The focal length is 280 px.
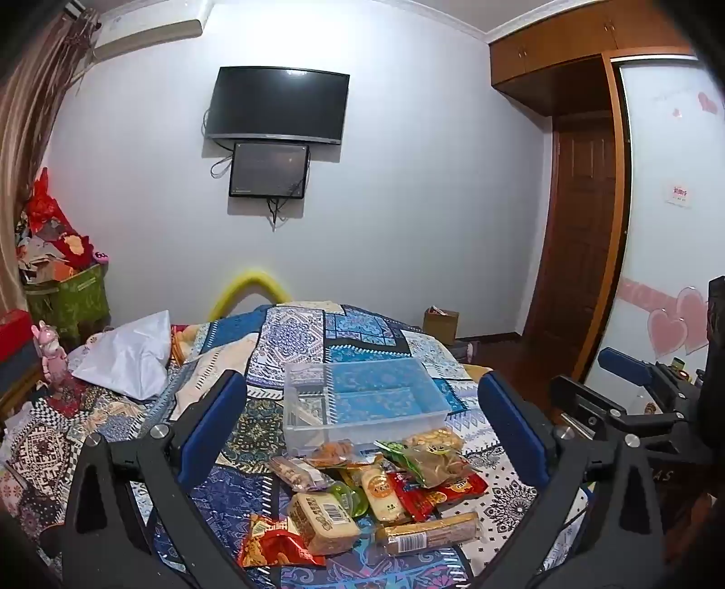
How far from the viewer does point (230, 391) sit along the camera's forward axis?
0.310 ft

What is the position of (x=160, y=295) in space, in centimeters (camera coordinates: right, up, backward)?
(-117.5, -1.4, -131.1)

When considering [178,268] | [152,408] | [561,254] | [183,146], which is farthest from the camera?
[561,254]

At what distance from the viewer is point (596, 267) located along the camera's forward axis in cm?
143.5

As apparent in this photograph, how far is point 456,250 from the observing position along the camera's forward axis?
179.2 cm

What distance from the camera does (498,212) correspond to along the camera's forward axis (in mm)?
1804

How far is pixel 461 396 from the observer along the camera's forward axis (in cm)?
53.1

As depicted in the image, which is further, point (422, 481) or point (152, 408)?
point (152, 408)

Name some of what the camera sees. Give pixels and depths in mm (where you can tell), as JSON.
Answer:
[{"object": "barcode", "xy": [333, 514], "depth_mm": 230}, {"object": "clear plastic organizer box", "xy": [367, 399]}, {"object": "patterned quilt", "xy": [290, 335], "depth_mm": 668}]

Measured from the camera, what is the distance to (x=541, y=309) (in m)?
1.968

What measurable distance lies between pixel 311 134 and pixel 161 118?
0.908m

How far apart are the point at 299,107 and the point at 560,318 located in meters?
2.269

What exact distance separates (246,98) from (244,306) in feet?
3.745

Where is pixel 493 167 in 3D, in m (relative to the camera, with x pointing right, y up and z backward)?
(0.927, 0.888, -1.685)

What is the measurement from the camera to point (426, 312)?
5.157 feet

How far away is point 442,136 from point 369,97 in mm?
524

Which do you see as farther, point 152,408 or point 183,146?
point 183,146

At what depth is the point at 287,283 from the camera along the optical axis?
153.4cm
